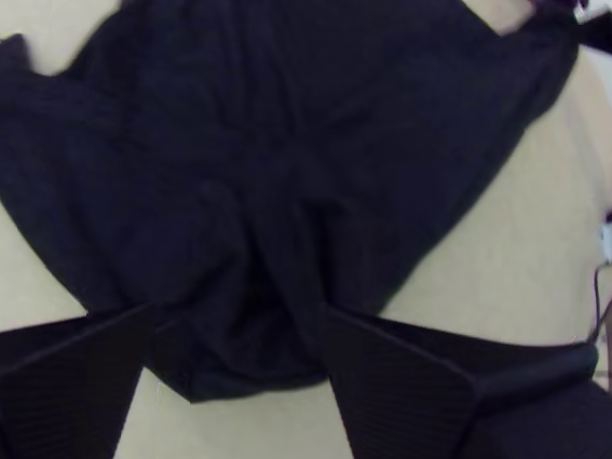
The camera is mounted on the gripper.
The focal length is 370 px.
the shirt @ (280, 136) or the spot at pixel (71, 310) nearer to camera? the spot at pixel (71, 310)
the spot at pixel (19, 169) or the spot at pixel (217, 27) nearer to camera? the spot at pixel (19, 169)
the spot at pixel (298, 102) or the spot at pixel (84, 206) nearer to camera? the spot at pixel (84, 206)
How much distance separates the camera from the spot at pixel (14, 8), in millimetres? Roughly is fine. 199 mm
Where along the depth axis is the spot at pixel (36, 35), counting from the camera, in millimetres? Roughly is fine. 205 mm
